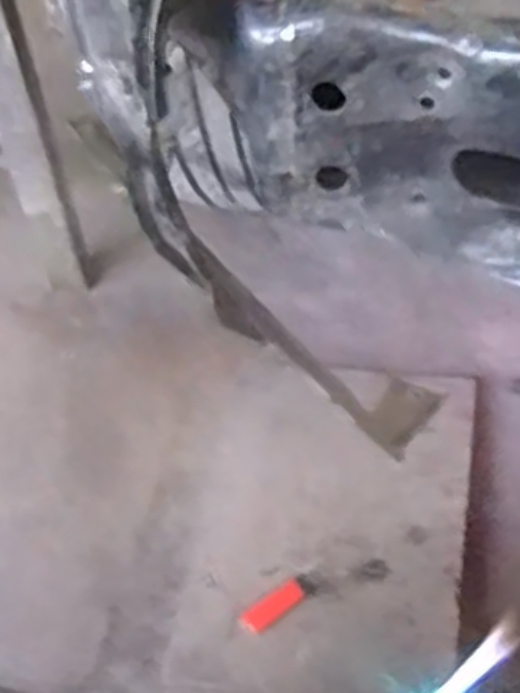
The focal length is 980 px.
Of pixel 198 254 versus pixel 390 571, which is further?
pixel 390 571

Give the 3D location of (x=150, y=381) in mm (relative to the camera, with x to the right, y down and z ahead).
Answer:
(-133, 47, 1231)

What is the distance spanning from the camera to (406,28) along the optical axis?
0.395 metres

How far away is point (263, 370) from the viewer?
121.1 cm

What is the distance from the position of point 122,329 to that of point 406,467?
45.5cm

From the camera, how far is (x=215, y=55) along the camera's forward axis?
1.584ft

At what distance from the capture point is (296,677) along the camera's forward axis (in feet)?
2.915

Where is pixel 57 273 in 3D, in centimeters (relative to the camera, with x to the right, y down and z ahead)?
(-26.5, -9.1, 134.4)

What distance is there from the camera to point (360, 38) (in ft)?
1.329

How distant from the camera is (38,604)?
3.279 feet

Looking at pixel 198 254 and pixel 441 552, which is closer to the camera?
pixel 198 254

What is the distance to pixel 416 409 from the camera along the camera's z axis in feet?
1.990

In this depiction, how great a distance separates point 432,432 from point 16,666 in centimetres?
49.9

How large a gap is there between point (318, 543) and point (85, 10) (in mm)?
653

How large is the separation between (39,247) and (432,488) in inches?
25.62

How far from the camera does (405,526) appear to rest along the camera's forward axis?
98.0 centimetres

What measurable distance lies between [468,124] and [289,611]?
0.635 m

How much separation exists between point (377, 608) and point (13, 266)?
712 mm

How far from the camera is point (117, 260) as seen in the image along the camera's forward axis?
1355 millimetres

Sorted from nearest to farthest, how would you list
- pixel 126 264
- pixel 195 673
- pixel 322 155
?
pixel 322 155 < pixel 195 673 < pixel 126 264

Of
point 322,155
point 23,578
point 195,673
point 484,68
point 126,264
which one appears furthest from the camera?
point 126,264

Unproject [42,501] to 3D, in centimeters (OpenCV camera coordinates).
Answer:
(-23.9, 17.3, 108.8)
